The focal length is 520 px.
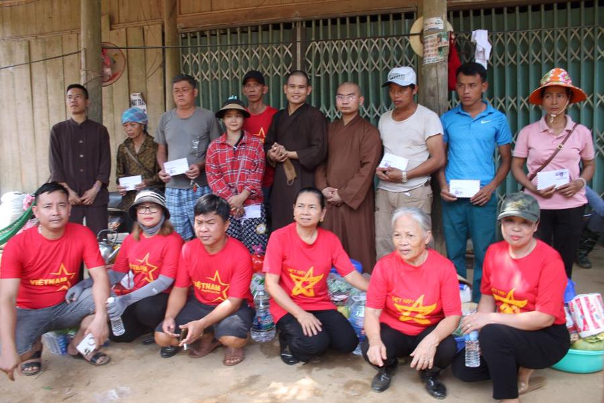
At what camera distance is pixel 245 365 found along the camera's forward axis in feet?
10.8

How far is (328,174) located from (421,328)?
5.14 feet

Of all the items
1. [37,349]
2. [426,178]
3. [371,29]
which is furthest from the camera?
[371,29]

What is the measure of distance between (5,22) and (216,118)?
499 centimetres

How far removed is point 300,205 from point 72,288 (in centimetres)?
157

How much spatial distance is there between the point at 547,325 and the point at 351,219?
168 centimetres

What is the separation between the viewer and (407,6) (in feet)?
18.3

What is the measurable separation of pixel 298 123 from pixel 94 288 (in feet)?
6.30

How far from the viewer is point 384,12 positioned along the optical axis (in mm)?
5648

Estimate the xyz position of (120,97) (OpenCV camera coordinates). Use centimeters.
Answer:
(-238, -136, 688)

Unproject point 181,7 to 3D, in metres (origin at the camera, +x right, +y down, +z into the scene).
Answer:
(-1.48, -2.39, 6.45)

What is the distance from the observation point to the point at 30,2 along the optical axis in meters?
7.30

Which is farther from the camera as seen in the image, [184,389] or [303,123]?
[303,123]

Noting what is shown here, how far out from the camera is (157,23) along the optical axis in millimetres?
6574

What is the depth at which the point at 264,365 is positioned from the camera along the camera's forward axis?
3.28 m

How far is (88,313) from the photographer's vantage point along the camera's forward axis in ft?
11.0

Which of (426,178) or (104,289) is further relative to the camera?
(426,178)

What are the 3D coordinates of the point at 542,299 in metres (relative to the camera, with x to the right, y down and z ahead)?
(1.24, 0.50, 2.70)

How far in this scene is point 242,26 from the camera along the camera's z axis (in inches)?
246

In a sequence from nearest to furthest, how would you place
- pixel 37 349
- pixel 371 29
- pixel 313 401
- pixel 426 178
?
pixel 313 401 < pixel 37 349 < pixel 426 178 < pixel 371 29

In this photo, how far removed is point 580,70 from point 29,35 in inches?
276

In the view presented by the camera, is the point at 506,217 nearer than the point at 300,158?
Yes

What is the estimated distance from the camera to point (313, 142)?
4.08 m
